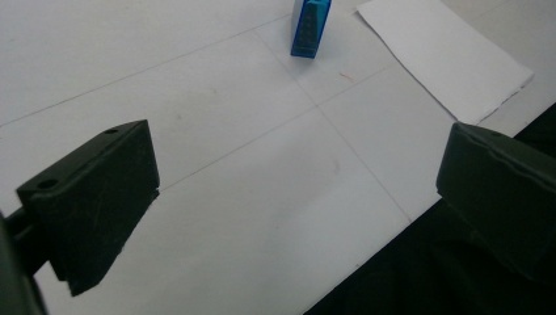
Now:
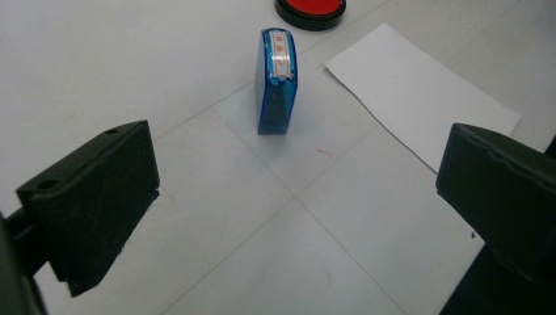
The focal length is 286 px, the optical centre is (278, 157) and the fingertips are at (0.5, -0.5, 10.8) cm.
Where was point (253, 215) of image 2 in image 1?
[280, 113]
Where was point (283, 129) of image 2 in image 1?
[313, 52]
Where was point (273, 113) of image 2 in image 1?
[305, 34]
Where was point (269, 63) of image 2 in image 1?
out of view
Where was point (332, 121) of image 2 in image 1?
[356, 54]
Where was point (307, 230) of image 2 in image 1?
[323, 131]
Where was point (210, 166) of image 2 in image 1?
[247, 72]
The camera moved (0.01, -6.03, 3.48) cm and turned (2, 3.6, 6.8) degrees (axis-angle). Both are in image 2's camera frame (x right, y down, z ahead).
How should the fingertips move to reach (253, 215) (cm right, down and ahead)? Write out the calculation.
In image 1: (280, 113)
Lens distortion: small
Without the rotation = (280, 113) rotated by (-2, -3.6, -6.8) degrees = (257, 124)
Shift in y = 124 - 215 = -91 px
Pixels from centre = 124 - 157 = -33 px
Depth = (focal length * move down - pixels from centre * move ahead) / shift = (286 * (-6.03) - (-33) * 3.48) / (-91) = (-1724.58 - (-114.84)) / (-91) = -1609.74 / (-91) = 17.7 cm
Right of the camera = (x - centre x) * depth / focal length = (253 - 278) * 17.7 / 286 = -1.5 cm
Down from the camera = (y - centre y) * depth / focal length = (215 - 157) * 17.7 / 286 = 3.6 cm
Offset = (right, down, depth) - fingertips = (-1.5, 3.6, 17.7) - (0.5, -0.5, 10.8) = (-2.0, 4.1, 6.9) cm
Is that point where the fingertips would close? no
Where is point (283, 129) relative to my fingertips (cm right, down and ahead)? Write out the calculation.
In image 1: (313, 52)
Lens distortion: small
Without the rotation = (313, 52) rotated by (-2, -3.6, -6.8) degrees = (283, 61)
Shift in y = 61 - 129 = -68 px
Pixels from centre = 61 - 157 = -96 px
Depth = (focal length * move down - pixels from centre * move ahead) / shift = (286 * (-6.03) - (-96) * 3.48) / (-68) = (-1724.58 - (-334.08)) / (-68) = -1390.5 / (-68) = 20.4 cm
Right of the camera = (x - centre x) * depth / focal length = (283 - 278) * 20.4 / 286 = 0.4 cm
Down from the camera = (y - centre y) * depth / focal length = (129 - 157) * 20.4 / 286 = -2.0 cm
Offset = (right, down, depth) - fingertips = (0.4, -2.0, 20.4) - (0.5, -0.5, 10.8) = (-0.1, -1.5, 9.6) cm
Is that point where the fingertips would close? no
